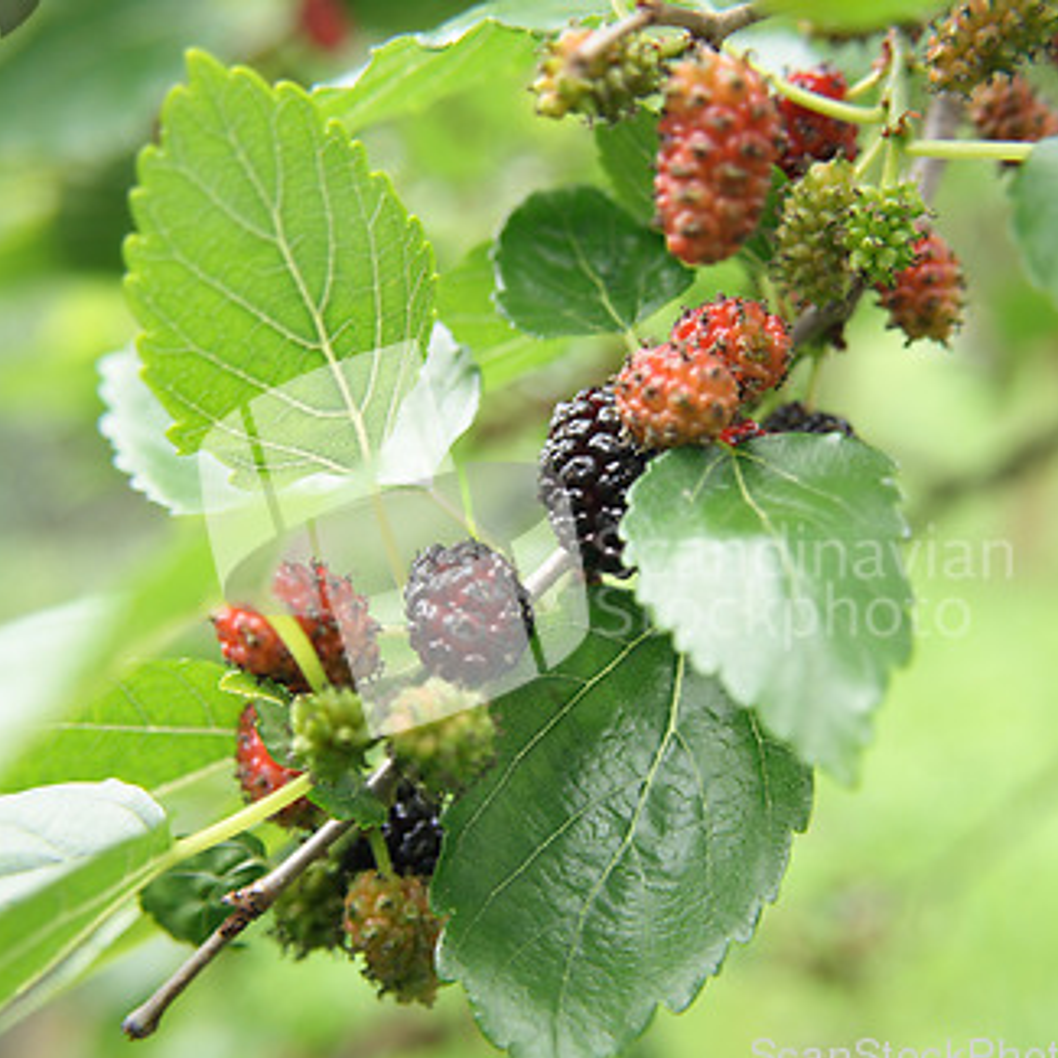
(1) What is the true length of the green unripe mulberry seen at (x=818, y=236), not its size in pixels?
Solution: 20 mm
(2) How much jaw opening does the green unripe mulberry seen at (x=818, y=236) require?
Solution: 10 mm
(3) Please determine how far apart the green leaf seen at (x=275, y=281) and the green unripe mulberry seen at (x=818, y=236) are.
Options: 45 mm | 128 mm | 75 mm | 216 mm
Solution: 75 mm
